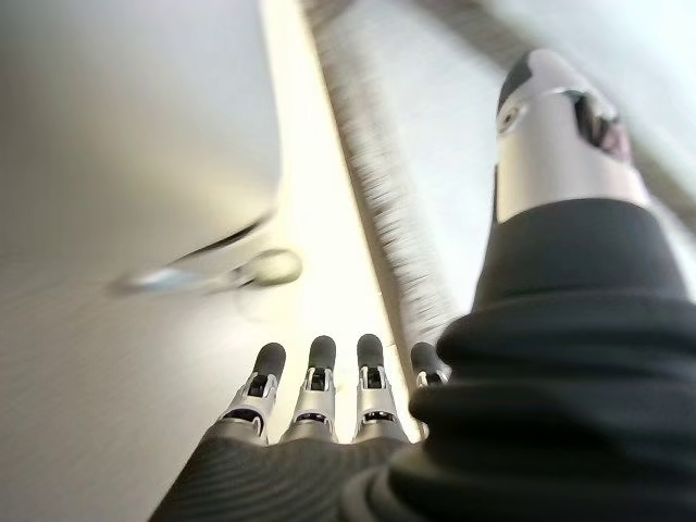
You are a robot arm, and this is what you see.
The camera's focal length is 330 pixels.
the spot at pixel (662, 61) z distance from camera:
257 mm
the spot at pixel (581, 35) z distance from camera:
276 mm
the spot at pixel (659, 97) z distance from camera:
268 mm
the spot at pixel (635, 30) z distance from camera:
258 mm
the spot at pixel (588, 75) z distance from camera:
287 mm
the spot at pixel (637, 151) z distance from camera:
300 mm
